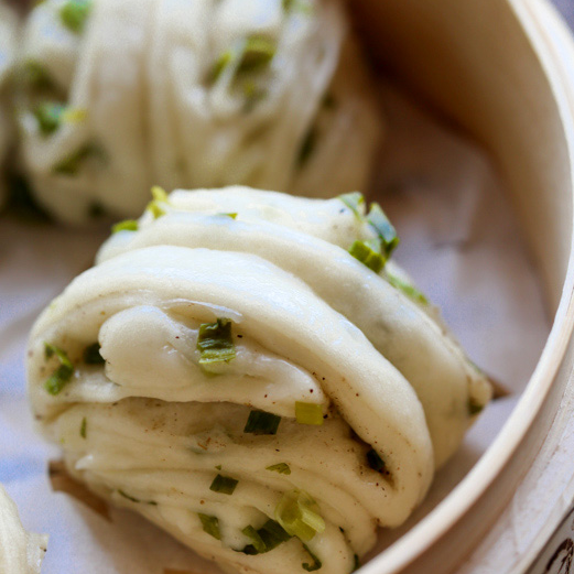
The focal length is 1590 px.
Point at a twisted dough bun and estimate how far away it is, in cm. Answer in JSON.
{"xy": [252, 382], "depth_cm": 24.9}
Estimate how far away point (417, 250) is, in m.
0.323
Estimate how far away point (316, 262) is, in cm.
25.8
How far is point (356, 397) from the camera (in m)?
0.249
